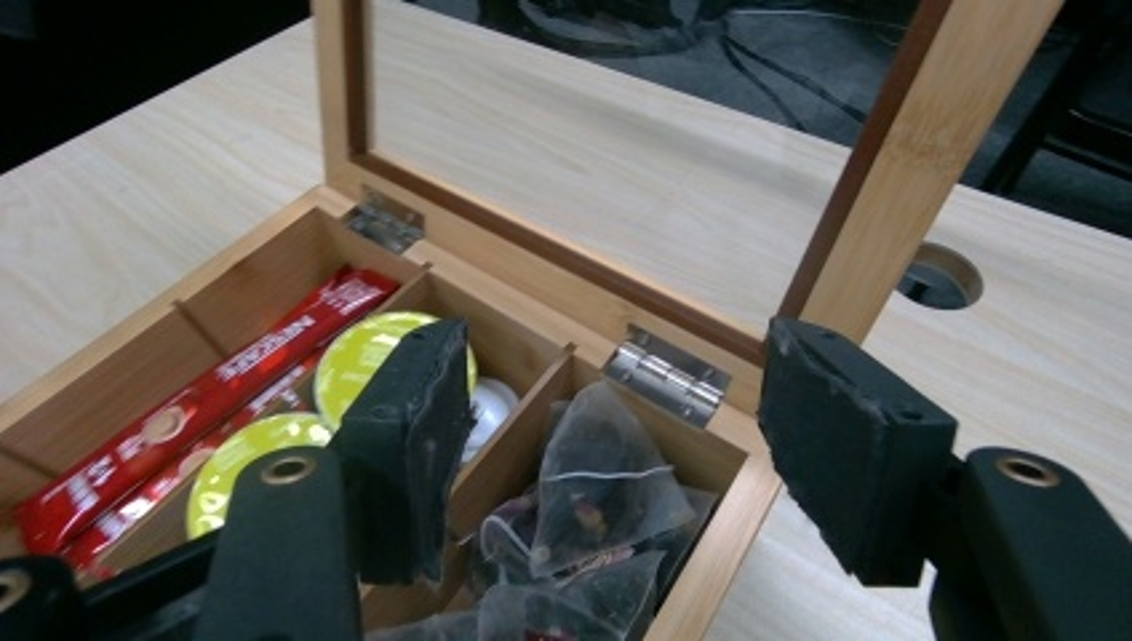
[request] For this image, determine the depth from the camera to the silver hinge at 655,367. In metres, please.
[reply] Close to 0.196 metres.
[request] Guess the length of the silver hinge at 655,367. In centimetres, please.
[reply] Roughly 3.8 centimetres at its longest.
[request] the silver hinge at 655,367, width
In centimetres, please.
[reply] About 1.9 centimetres.
